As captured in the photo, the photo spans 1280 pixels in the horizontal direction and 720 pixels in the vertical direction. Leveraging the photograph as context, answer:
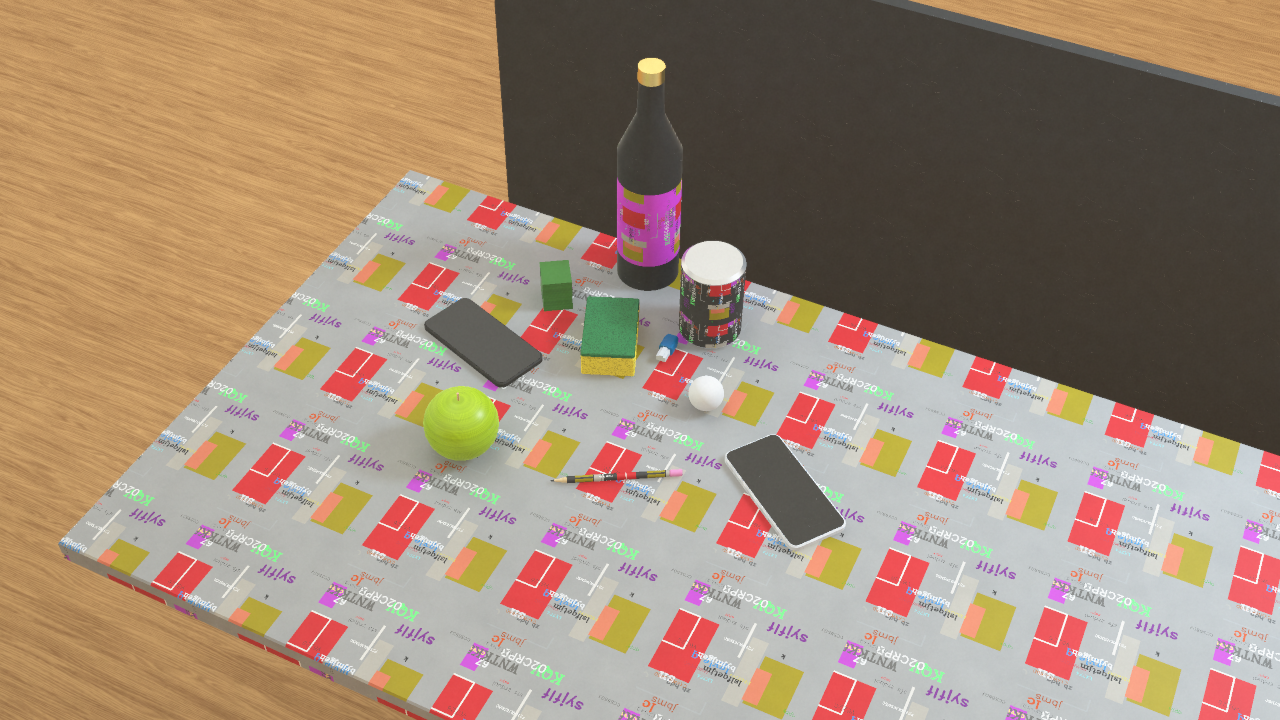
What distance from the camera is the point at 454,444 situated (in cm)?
155.1

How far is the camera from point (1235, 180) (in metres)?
1.707

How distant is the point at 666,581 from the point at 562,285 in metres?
0.414

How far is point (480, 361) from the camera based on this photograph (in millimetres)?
1690

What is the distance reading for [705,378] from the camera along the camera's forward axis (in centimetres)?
163.2

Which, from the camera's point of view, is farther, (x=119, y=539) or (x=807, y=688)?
(x=119, y=539)

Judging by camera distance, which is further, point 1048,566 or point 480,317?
point 480,317

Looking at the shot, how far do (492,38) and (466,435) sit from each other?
7.033ft

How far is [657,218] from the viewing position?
170.5cm

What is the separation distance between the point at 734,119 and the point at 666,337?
1.354 feet

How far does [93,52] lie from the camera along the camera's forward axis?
3.453 metres

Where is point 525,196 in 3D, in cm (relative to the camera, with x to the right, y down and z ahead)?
(-17.7, -25.3, 226.5)

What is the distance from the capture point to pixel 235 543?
1517 mm

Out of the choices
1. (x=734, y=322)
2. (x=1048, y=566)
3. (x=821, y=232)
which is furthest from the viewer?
(x=821, y=232)

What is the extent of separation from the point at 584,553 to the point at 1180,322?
0.867 m

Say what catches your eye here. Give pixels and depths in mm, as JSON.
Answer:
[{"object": "bottle", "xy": [649, 188], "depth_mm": 1671}, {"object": "sponge", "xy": [610, 336], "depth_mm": 1681}]

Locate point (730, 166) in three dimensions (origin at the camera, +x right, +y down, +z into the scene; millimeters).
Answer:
(126, -269, 2039)

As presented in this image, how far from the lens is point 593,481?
157.6cm
